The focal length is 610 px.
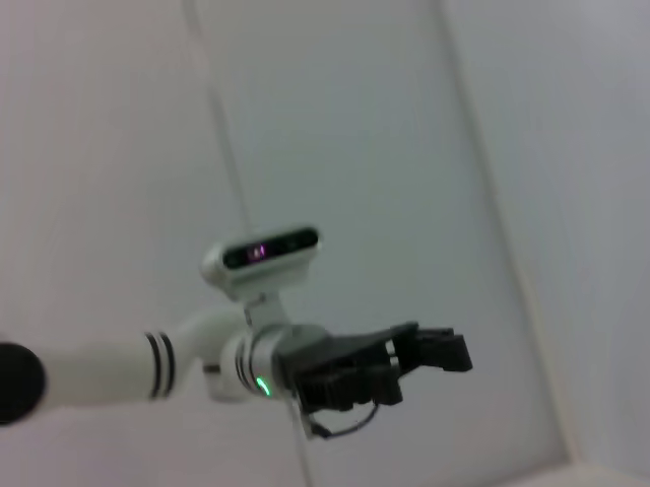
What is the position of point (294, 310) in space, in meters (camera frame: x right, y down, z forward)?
(-0.051, 0.088, 0.818)

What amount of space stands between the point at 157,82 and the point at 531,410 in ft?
2.253

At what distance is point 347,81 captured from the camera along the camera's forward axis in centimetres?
86.3

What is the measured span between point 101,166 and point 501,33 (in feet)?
1.836

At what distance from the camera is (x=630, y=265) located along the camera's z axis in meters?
0.734

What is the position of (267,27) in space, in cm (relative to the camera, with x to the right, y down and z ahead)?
(-8.7, -29.5, 83.8)

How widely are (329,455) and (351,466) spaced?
0.035 m

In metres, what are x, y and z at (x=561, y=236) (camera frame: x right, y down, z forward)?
(0.305, -0.011, 0.824)

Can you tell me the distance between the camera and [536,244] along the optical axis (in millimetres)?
867

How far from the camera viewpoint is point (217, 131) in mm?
811

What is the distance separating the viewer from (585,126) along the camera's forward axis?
0.756 metres

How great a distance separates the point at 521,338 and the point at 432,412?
172mm

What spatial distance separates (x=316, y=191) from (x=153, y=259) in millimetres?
231

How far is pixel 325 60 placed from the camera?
0.856 m

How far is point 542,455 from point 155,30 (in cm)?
78.9

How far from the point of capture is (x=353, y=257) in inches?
33.31

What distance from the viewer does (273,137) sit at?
0.830 meters

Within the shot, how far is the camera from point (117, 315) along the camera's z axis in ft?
2.501
